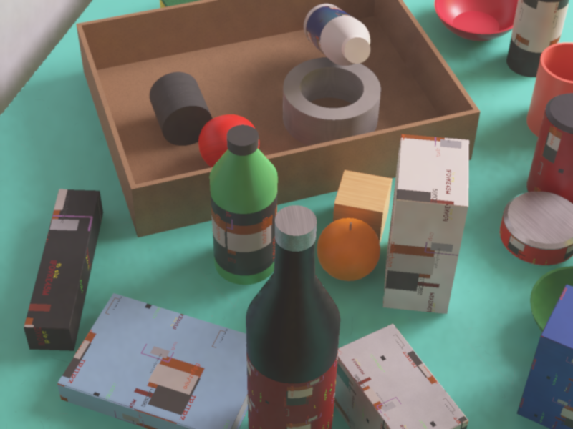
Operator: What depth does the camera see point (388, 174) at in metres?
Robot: 1.22
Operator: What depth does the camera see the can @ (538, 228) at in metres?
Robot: 1.13
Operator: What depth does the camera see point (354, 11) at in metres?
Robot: 1.43
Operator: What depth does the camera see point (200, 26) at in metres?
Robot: 1.36
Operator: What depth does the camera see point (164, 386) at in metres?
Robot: 1.00
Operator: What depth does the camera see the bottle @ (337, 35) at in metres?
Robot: 1.22
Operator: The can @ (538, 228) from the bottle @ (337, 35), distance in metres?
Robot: 0.32
